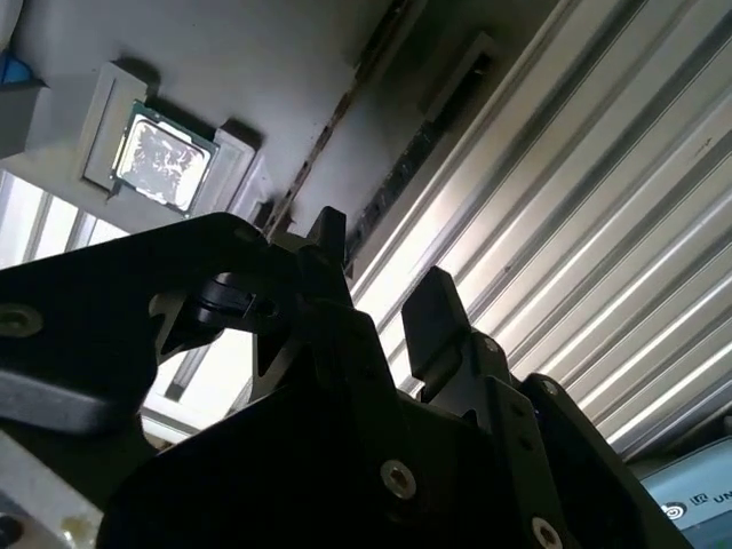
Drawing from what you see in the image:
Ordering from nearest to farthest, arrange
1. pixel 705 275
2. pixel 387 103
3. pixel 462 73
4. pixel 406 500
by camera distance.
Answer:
pixel 406 500, pixel 462 73, pixel 387 103, pixel 705 275

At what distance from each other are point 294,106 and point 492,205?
0.337ft

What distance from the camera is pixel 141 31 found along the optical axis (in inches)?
6.88

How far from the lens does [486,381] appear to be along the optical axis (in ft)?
0.324

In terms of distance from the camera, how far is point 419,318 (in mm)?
142

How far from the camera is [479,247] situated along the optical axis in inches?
9.03

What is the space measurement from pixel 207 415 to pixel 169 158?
170mm

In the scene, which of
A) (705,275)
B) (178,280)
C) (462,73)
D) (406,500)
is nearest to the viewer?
(406,500)

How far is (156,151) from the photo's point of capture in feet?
0.611

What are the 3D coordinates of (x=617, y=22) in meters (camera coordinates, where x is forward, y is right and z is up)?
(0.181, 0.102, 0.102)

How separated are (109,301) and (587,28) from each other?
0.201 m

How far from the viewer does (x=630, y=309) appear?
0.811ft

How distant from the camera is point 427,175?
203 mm

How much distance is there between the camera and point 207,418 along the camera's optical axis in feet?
0.937

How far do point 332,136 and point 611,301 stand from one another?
173 millimetres

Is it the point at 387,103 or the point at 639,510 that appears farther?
the point at 387,103

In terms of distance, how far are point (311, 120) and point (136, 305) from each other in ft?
0.445

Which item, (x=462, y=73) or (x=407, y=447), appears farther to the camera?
(x=462, y=73)

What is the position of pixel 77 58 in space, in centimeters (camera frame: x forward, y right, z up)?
(17.9, -11.5, 8.6)

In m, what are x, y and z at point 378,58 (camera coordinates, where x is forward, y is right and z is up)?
(0.170, 0.005, 0.081)

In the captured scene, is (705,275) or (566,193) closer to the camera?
(566,193)

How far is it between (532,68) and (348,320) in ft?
0.512

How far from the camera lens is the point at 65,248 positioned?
0.229 metres
